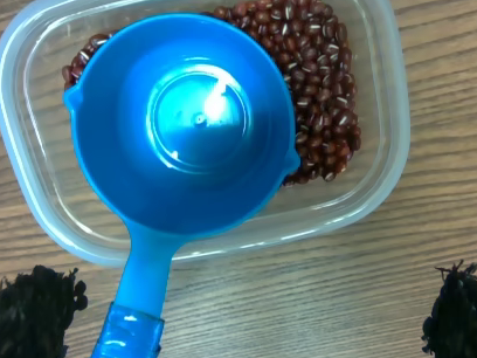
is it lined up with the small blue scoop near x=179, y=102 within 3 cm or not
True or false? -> false
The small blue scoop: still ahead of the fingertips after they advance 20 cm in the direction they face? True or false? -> false
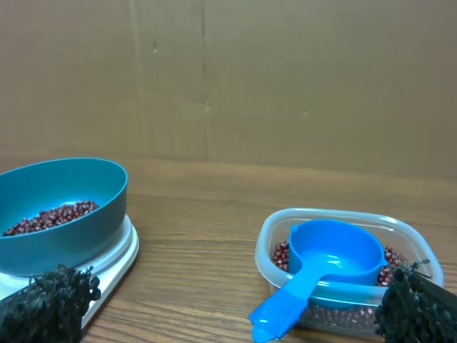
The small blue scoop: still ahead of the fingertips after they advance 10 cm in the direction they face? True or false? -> true
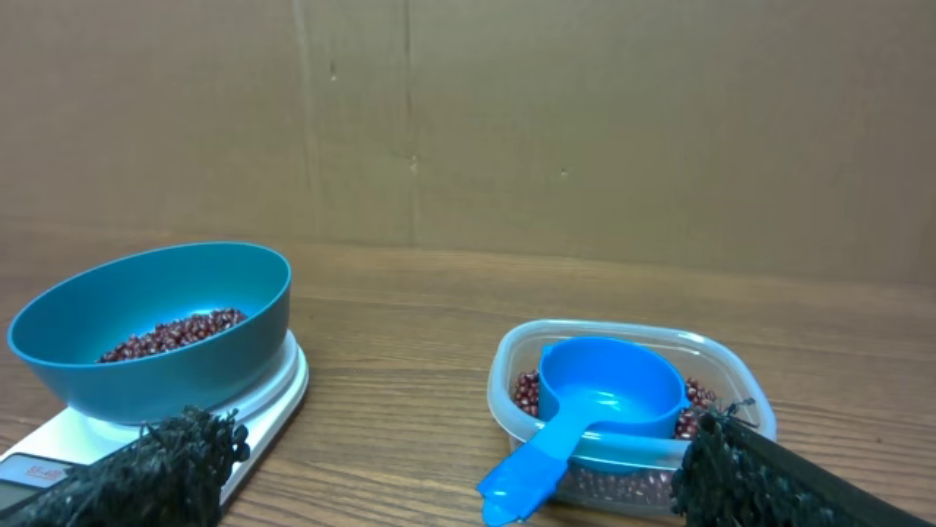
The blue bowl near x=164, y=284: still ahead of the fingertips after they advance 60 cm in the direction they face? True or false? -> false
